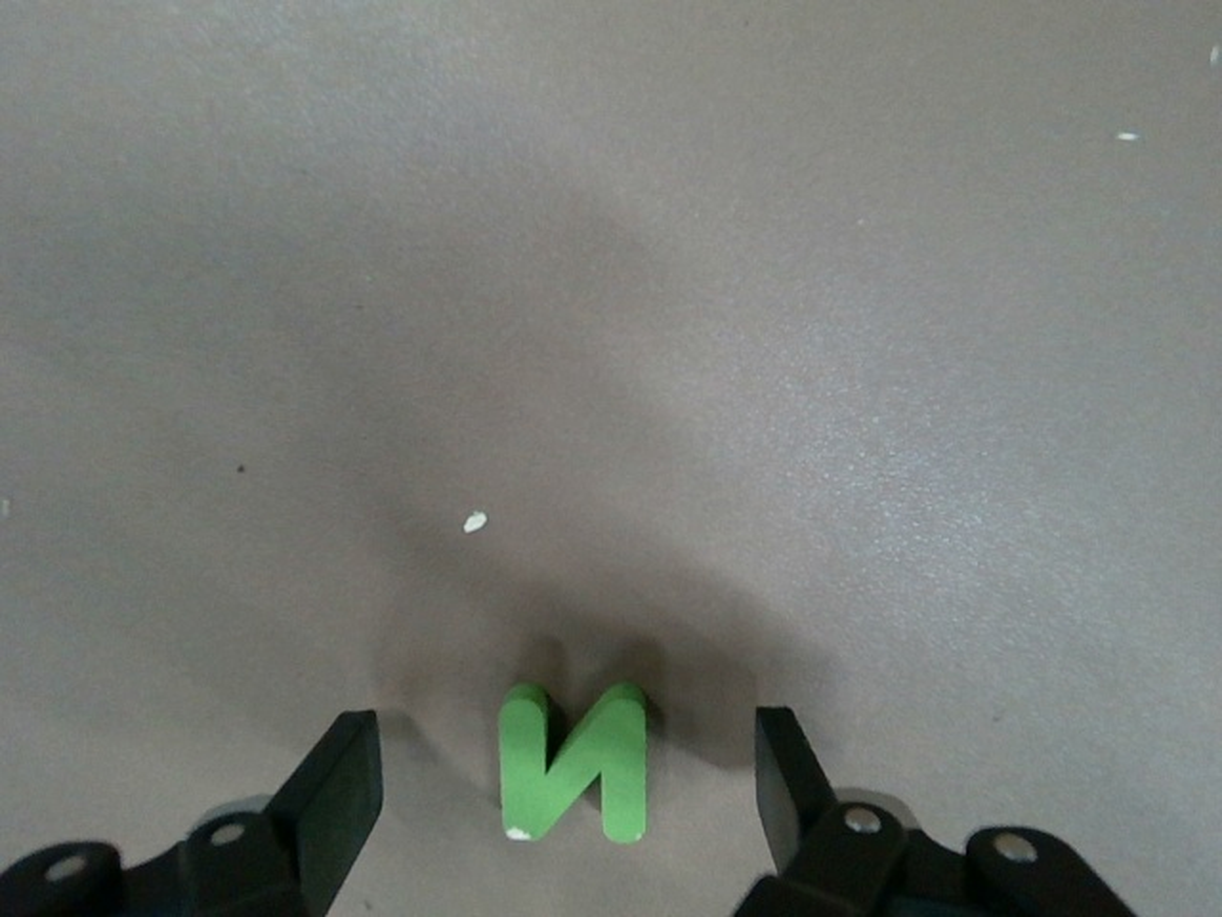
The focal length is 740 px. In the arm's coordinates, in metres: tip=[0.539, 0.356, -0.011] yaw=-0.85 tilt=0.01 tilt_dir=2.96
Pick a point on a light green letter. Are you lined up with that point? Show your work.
Light green letter: at (604, 749)
Where the gripper would land: (566, 730)
Gap right in the image ≈ 0.009 m
Gap up in the image ≈ 0.004 m
Image right, in the arm's axes = (cos(yaw), sin(yaw)) = (cos(-0.85), sin(-0.85)) = (0.660, -0.751)
Image up, in the arm's axes = (-sin(yaw), cos(yaw)) = (0.751, 0.660)
Move = gap right · image right + gap up · image up = 0.009 · (0.660, -0.751) + 0.004 · (0.751, 0.660) = (0.009, -0.004) m
Target = tip + move = (0.539, 0.356) + (0.009, -0.004) = (0.548, 0.352) m
Distance to move = √(0.009² + (-0.004)²) = 0.010 m
Lined up (within 0.02 m)? 0.010 < 0.02, so yes
